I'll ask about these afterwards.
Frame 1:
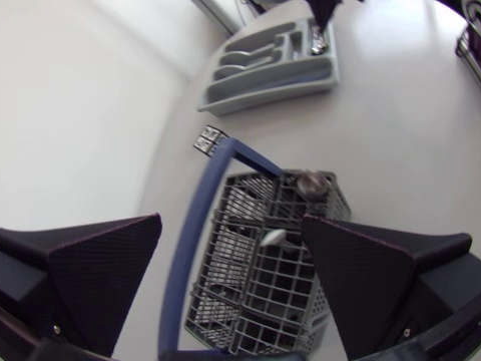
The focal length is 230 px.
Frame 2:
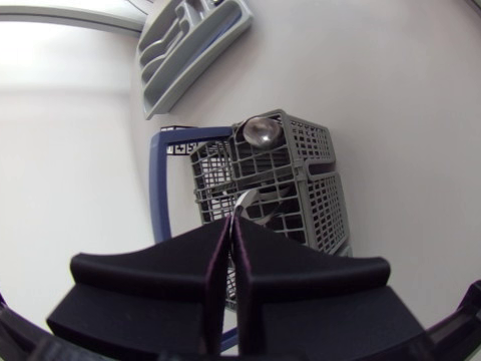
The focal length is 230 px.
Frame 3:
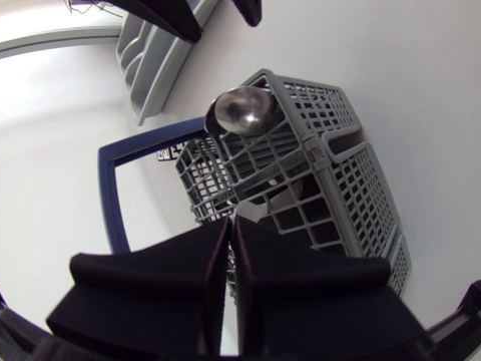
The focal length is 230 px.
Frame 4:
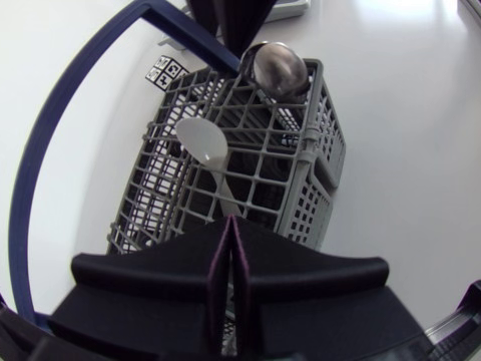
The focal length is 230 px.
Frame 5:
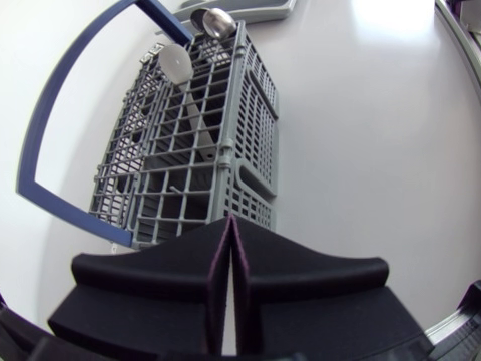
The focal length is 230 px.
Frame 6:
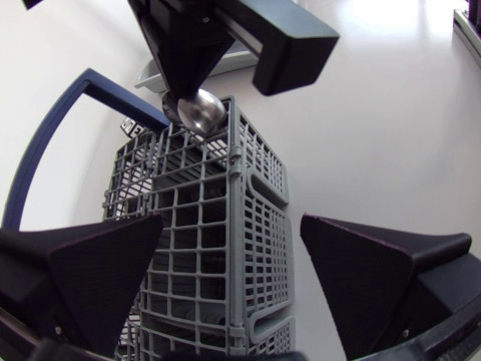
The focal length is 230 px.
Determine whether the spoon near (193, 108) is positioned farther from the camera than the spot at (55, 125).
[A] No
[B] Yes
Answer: B
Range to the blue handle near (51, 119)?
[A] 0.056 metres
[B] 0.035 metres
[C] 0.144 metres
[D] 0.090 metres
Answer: D
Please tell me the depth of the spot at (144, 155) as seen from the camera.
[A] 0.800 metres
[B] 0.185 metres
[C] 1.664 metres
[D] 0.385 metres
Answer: B
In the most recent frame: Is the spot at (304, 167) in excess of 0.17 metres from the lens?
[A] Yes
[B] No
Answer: A
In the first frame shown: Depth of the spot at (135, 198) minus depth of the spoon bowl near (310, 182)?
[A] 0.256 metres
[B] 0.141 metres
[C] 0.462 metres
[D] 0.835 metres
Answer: C
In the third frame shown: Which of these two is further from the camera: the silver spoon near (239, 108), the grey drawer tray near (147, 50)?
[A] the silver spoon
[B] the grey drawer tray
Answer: B
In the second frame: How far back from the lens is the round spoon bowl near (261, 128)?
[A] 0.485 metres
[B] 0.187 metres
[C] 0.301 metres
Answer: B
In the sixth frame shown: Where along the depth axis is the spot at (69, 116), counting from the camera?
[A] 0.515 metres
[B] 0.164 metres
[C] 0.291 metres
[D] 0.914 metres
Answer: A
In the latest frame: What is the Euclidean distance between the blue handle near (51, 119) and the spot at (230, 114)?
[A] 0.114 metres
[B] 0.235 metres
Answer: A
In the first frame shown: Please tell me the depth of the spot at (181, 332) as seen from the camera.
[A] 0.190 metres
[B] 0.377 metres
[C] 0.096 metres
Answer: B
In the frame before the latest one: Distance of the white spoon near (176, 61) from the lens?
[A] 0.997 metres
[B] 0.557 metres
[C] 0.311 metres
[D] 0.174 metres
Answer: D
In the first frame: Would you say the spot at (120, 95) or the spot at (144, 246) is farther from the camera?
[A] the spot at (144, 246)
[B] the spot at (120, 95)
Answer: B
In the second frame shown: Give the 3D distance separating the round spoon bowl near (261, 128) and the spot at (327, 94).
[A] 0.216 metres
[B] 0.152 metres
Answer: B
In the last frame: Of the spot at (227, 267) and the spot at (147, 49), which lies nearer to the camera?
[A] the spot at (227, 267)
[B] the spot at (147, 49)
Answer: A
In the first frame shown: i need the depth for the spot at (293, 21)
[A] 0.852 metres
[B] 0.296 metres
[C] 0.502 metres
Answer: C
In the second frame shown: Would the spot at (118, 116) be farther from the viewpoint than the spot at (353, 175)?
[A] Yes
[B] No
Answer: A
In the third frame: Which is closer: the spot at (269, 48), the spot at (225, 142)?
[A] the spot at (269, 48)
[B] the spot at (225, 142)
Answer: B
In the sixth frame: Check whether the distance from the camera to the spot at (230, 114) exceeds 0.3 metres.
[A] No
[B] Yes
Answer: A
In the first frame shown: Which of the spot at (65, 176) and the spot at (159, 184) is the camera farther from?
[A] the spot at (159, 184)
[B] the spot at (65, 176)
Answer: A
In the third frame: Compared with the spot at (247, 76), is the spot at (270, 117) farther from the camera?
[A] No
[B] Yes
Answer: A
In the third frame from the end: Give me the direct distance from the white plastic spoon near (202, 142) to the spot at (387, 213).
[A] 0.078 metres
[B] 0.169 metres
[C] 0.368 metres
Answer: B
